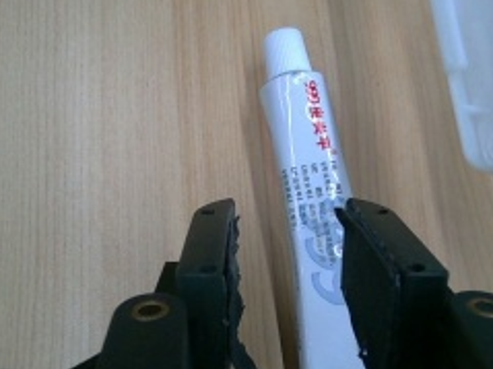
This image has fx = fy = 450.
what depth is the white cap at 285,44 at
14.4 cm
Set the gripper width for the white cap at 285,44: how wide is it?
1.3 cm
